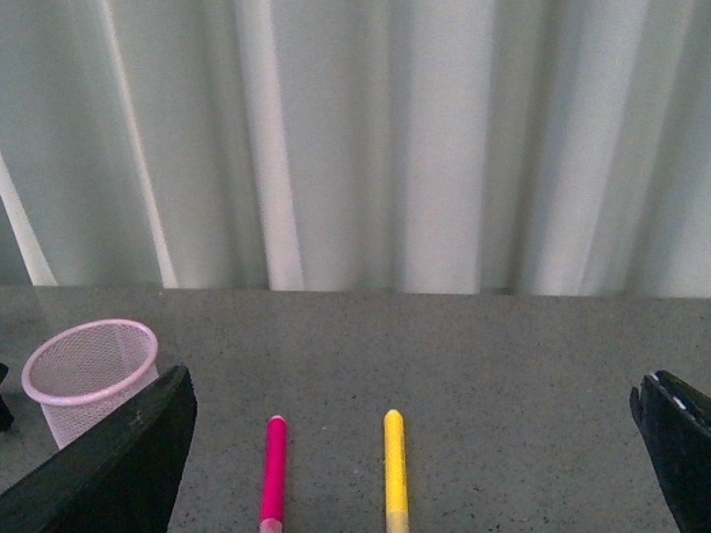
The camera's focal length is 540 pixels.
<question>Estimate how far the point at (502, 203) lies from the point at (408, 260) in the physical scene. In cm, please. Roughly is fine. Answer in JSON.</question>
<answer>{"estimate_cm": 13}</answer>
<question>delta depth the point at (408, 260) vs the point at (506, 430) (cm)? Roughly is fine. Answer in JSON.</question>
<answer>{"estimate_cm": 20}</answer>
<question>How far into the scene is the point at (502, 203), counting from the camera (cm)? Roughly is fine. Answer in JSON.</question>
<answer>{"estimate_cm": 64}</answer>
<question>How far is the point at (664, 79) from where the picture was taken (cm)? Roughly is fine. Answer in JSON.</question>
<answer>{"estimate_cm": 55}</answer>
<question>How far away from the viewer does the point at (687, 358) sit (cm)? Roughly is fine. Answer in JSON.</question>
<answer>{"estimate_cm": 54}</answer>
